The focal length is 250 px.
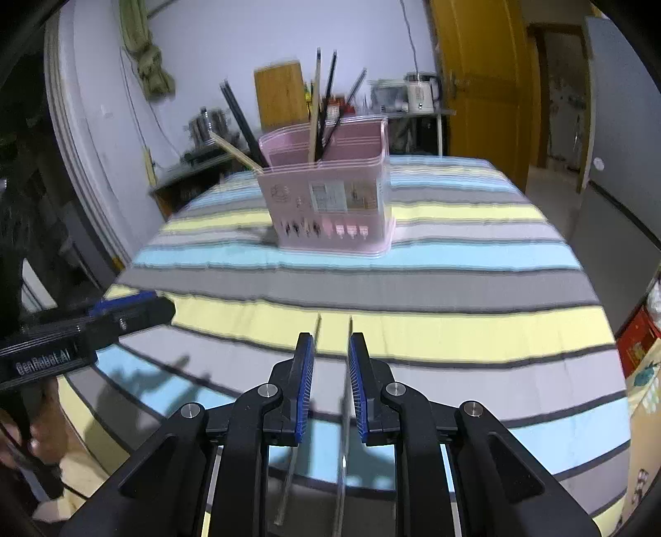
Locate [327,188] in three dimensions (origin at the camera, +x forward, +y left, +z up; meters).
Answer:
(0.247, 0.002, 0.090)

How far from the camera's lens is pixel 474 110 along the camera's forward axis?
1163 mm

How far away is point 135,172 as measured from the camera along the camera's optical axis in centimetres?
103.7

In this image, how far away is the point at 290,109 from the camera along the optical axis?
4.467 feet

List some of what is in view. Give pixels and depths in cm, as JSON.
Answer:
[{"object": "metal chopsticks", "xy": [345, 420], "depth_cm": 15.9}, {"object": "pink holder", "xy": [331, 198], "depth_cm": 25.5}]

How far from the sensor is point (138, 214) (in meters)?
1.097

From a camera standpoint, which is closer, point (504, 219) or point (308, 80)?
point (504, 219)

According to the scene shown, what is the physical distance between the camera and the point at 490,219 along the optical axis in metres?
0.288

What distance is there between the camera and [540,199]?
1.594 m

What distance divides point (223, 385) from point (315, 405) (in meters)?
0.085

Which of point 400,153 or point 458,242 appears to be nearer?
point 458,242

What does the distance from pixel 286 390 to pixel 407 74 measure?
1.542m

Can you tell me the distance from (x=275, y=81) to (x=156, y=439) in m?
1.790

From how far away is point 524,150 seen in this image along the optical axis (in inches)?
52.60

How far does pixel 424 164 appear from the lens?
0.505 meters

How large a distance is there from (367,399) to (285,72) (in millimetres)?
1777

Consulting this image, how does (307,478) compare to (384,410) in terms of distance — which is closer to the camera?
(384,410)

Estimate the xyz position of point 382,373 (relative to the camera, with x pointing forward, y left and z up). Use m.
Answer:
(0.089, -0.020, -0.036)
